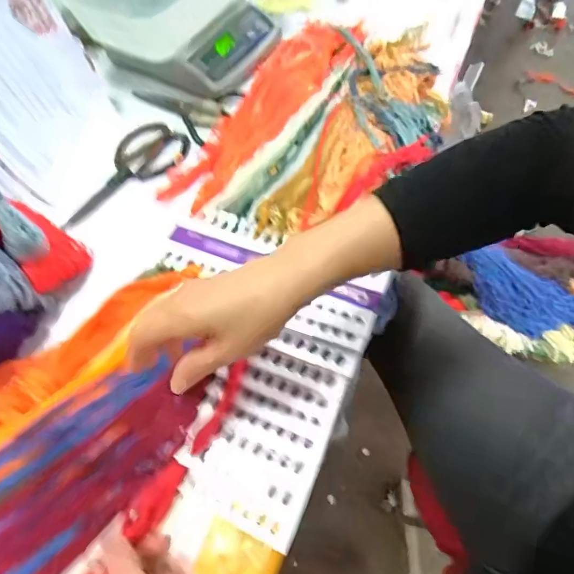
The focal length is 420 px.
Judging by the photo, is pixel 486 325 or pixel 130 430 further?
pixel 486 325

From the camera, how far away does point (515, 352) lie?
37.66 inches

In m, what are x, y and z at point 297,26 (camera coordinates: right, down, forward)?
(0.021, -0.519, 0.831)

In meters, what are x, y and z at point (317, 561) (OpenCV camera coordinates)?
(0.064, 0.575, 0.877)

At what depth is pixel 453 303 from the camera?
1.007 metres

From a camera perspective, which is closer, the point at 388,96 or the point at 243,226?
the point at 243,226

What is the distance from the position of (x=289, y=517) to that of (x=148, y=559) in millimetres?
121

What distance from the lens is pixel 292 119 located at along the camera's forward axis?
0.529 m

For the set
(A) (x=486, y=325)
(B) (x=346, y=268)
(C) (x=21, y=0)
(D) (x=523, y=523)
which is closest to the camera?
(B) (x=346, y=268)

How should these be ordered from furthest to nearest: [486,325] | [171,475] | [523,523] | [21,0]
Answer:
[486,325]
[21,0]
[523,523]
[171,475]

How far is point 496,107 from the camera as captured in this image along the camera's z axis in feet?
5.090

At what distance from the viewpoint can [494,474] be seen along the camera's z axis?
486 millimetres

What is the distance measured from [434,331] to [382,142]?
0.268 metres

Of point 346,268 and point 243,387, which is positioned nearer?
point 346,268

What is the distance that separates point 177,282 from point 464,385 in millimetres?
413

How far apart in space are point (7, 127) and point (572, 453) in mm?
757

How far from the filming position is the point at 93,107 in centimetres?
59.7

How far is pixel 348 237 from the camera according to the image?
0.273m

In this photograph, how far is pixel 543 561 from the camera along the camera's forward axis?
15.58 inches

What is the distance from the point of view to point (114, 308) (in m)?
0.429

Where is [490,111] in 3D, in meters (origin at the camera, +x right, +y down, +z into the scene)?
(0.746, -0.642, 1.534)

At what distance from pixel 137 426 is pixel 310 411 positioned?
0.163 m

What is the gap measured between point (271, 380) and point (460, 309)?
745mm
